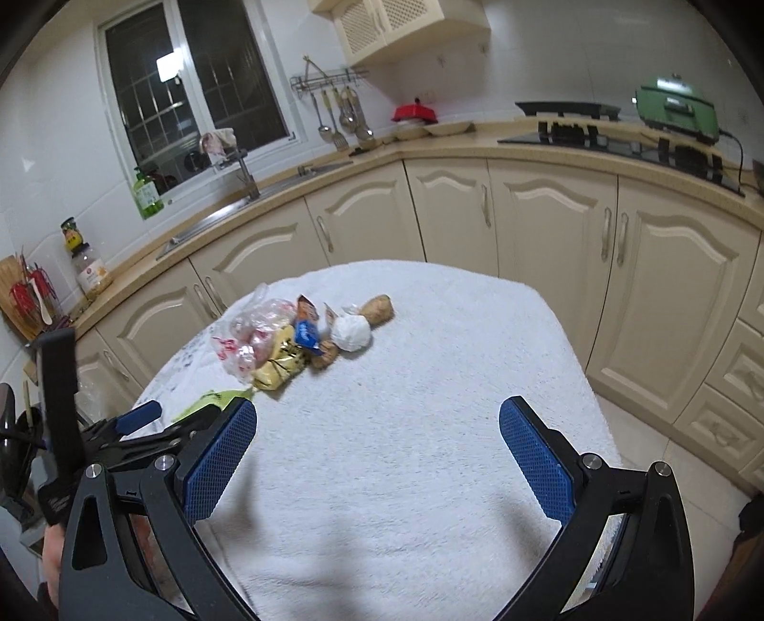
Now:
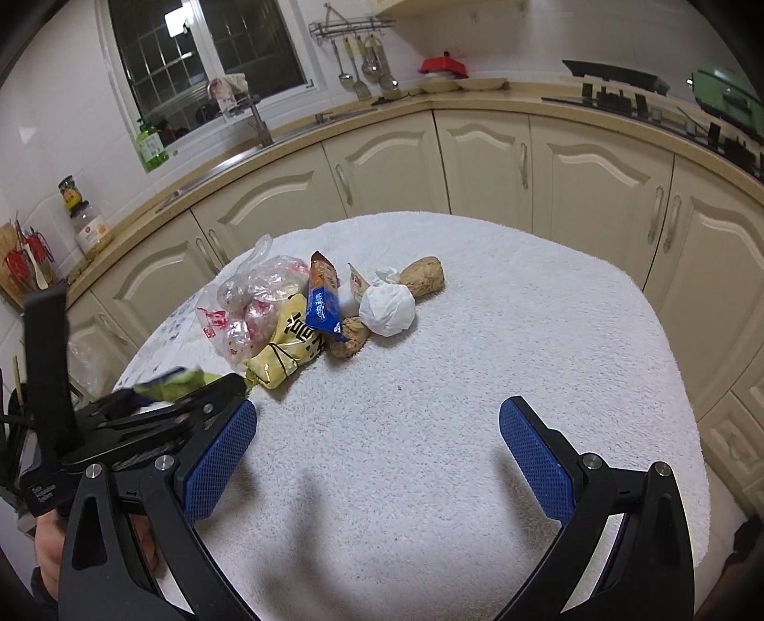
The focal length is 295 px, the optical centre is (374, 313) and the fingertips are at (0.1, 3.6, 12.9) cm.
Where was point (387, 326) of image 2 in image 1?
[350, 344]
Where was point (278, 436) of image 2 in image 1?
[275, 424]
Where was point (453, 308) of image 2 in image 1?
[399, 330]
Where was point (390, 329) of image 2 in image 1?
[352, 346]
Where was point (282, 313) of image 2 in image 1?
[278, 339]
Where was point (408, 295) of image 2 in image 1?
[364, 322]
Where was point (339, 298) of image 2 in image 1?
[318, 327]
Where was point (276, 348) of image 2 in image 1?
[274, 362]
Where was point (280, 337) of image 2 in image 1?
[277, 355]
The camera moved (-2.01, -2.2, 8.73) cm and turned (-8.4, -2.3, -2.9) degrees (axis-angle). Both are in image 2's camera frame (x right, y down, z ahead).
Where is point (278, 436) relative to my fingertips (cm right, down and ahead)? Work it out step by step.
Match in image 1: (275, 424)
Lens distortion: noticeable, but triangulation still works here
Corrected for the turn = (275, 424) rotated by (8.4, 2.3, 2.9) degrees = (288, 371)
Shift in y = 371 − 436 = -65 px
Pixels from centre = 371 − 313 = 58 px
Depth = (focal length × move down − pixels from centre × move ahead) ÷ shift = (295 × (-2.2) − 58 × 8.73) ÷ (-65) = (-649 − 506.34) ÷ (-65) = -1155.34 ÷ (-65) = 17.8 cm
Right of the camera ≈ -6.4 cm
Down from the camera ≈ 8.2 cm
From the fingertips = (right, down, depth) − fingertips = (-6.4, 8.2, 17.8) − (0.1, 3.6, 12.9) = (-6.5, 4.6, 4.9) cm
Between the fingers? no
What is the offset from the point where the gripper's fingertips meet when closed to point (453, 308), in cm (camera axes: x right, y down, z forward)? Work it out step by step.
Match in image 1: (399, 330)
Lens distortion: small
Corrected for the turn = (399, 330) rotated by (8.4, 2.3, 2.9) degrees = (411, 288)
Shift in x = 411 − 453 = -42 px
Pixels from centre = 411 − 374 = 37 px
Depth = (focal length × move right − pixels from centre × move ahead) ÷ shift = (295 × (-2.01) − 37 × 8.73) ÷ (-42) = (-592.95 − 323.01) ÷ (-42) = -915.96 ÷ (-42) = 21.8 cm
Right of the camera ≈ 6.0 cm
Down from the camera ≈ -0.4 cm
From the fingertips = (right, down, depth) − fingertips = (6.0, -0.4, 21.8) − (0.1, 3.6, 12.9) = (5.9, -4.0, 8.9) cm
Between the fingers? no
